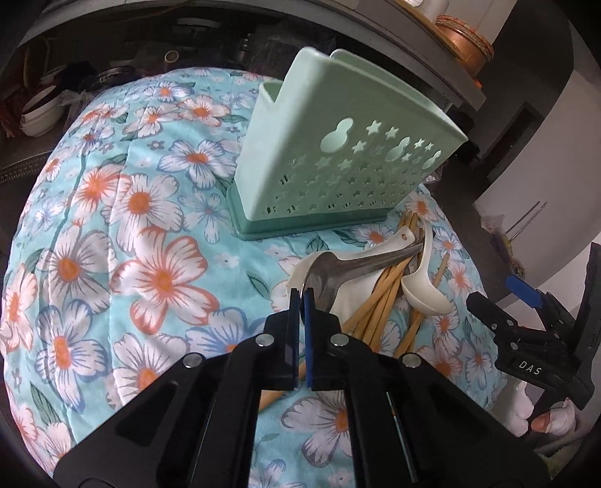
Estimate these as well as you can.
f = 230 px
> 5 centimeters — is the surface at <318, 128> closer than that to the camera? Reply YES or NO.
NO.
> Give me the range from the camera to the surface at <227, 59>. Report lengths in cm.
58.4 centimeters.
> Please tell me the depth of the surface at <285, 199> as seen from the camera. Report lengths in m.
0.157 meters.
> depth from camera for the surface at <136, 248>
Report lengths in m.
0.122 meters.
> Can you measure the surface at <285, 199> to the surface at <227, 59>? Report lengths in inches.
30.2 inches.
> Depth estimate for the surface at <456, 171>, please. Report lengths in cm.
267.8 centimeters.
